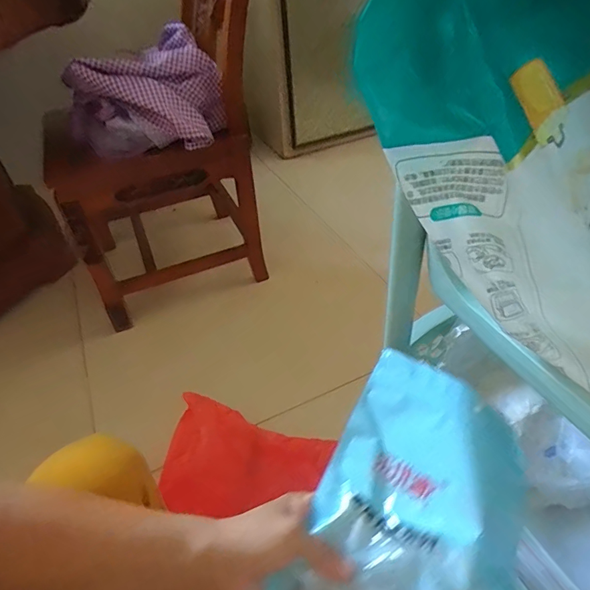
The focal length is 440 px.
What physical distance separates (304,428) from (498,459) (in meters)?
0.619

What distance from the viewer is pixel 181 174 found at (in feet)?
3.318

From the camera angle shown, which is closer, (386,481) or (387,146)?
(387,146)

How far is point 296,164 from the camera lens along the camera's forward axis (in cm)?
181.9

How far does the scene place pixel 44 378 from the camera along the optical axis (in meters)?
1.206

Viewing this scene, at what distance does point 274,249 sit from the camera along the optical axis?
1370 mm

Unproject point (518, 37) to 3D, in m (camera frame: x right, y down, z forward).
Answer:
(0.106, -0.123, 0.208)

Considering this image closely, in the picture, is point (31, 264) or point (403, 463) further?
point (31, 264)

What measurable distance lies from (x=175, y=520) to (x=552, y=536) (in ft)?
1.213

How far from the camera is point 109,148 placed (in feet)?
3.279

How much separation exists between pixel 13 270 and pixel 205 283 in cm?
61.5

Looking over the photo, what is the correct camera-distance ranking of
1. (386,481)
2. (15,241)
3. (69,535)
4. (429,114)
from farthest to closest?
(15,241) > (386,481) > (69,535) > (429,114)

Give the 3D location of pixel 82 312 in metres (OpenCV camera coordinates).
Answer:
(-0.554, 0.046, 1.141)

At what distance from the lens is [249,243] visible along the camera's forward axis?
1.158m

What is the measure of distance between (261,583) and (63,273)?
3.965 feet

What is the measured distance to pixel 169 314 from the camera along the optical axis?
116.7cm

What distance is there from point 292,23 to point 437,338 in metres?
1.337

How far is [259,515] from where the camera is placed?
35.4 centimetres

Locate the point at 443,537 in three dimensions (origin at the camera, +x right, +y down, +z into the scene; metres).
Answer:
(0.111, 0.181, 0.326)

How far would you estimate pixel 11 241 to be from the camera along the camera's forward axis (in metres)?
1.261

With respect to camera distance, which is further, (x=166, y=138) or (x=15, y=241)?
(x=15, y=241)

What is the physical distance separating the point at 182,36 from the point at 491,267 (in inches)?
34.98

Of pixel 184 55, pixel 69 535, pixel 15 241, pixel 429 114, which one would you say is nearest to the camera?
pixel 429 114
